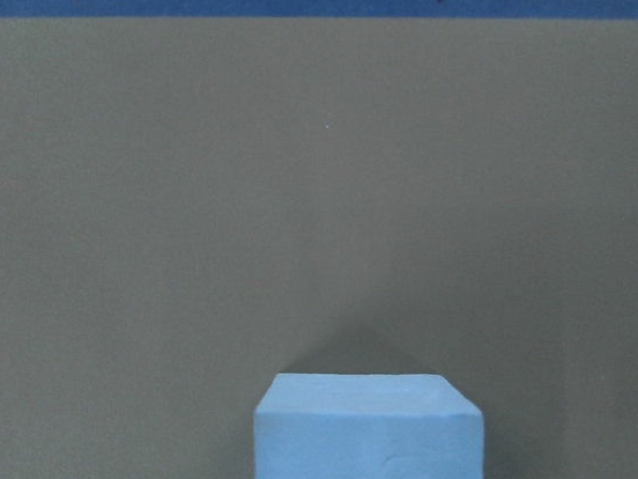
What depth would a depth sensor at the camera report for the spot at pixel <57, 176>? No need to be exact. roughly 207 mm
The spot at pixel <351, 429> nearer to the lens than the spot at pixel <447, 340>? yes
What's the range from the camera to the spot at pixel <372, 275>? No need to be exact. roughly 199 mm
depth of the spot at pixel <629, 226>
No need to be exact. roughly 197 mm
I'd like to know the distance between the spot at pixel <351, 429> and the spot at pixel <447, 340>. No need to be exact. roughly 74 mm
